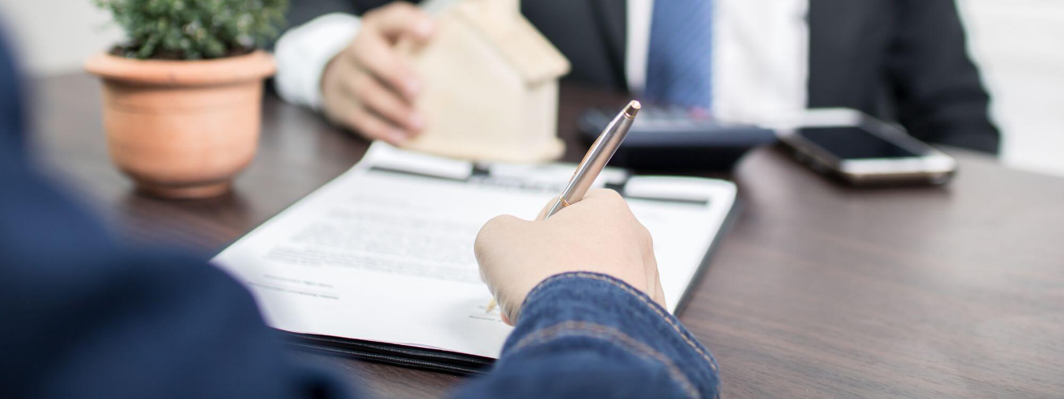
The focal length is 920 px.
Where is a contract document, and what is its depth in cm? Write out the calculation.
Location: (425, 257)
Opposite edges: (238, 279), (732, 206)
Size in pixels = sqrt((732 - 238)**2 + (279 - 206)**2) = 499 px
Physical size ~ 26.2 cm
Distance = focal length * physical size / size in pixels = 920 * 26.2 / 499 = 48.3 cm
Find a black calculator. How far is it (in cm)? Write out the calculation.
Location: (676, 138)
Opposite edges: (579, 127), (774, 140)
Size in pixels = sqrt((774 - 579)**2 + (140 - 127)**2) = 195 px
Physical size ~ 13.6 cm
Distance = focal length * physical size / size in pixels = 920 * 13.6 / 195 = 64.2 cm
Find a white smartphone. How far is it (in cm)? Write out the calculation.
Location: (865, 150)
Opposite edges: (782, 131), (954, 171)
Size in pixels = sqrt((954 - 782)**2 + (171 - 131)**2) = 177 px
Physical size ~ 12.9 cm
Distance = focal length * physical size / size in pixels = 920 * 12.9 / 177 = 67.1 cm
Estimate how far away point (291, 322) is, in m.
0.408
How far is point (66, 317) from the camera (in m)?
0.230
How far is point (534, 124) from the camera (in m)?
0.661
